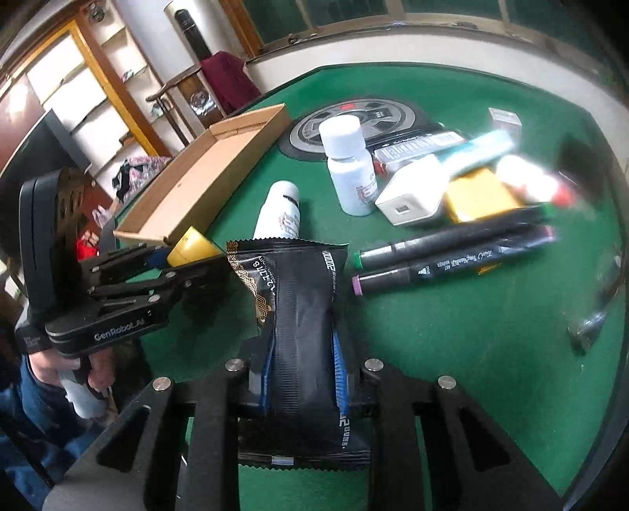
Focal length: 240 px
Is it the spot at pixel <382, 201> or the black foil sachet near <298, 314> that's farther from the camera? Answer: the spot at pixel <382, 201>
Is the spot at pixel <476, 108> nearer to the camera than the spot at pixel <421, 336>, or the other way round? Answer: the spot at pixel <421, 336>
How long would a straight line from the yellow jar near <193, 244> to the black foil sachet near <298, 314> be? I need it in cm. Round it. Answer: 12 cm
